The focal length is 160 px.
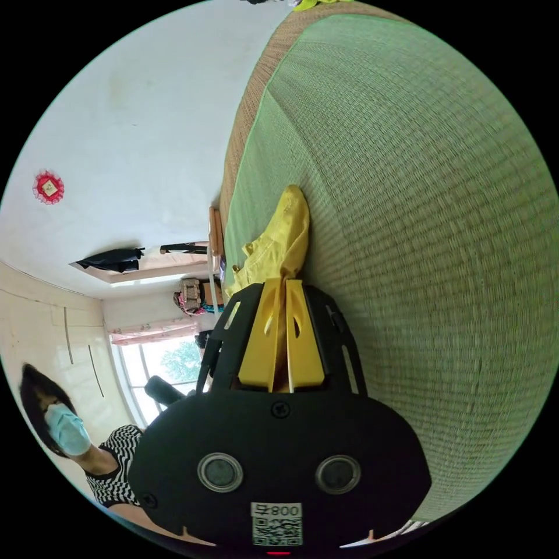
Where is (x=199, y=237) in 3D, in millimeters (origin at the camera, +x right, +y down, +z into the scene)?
(-722, -394, 1275)

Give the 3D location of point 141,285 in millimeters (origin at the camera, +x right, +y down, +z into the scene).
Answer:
(-2201, 26, 1985)

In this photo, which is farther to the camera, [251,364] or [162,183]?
[162,183]

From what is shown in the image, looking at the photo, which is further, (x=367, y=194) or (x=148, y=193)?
(x=148, y=193)

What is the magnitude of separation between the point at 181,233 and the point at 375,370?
1.424 metres

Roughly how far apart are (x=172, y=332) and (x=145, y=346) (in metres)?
0.787

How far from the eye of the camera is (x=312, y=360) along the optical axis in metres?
0.068

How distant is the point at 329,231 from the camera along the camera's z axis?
0.142 metres

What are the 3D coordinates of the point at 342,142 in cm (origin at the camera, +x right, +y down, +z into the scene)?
(5.0, -12.1, 10.4)

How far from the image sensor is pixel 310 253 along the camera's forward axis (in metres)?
0.174

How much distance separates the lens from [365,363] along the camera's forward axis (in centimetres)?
11.7

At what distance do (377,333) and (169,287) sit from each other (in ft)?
10.118

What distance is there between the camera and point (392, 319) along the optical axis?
0.317 feet

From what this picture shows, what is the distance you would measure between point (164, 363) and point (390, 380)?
3771 millimetres

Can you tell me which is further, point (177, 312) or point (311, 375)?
point (177, 312)

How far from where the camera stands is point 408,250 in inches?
3.19

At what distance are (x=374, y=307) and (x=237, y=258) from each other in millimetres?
510

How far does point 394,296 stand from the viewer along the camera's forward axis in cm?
9.4

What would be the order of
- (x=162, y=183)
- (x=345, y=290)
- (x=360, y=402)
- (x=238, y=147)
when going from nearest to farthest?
1. (x=360, y=402)
2. (x=345, y=290)
3. (x=238, y=147)
4. (x=162, y=183)

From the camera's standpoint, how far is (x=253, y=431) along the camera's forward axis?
38 millimetres

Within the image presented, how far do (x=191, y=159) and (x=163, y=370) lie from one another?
362.0cm

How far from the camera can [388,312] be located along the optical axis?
9.9 cm

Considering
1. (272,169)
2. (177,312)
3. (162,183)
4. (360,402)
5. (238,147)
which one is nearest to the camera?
(360,402)
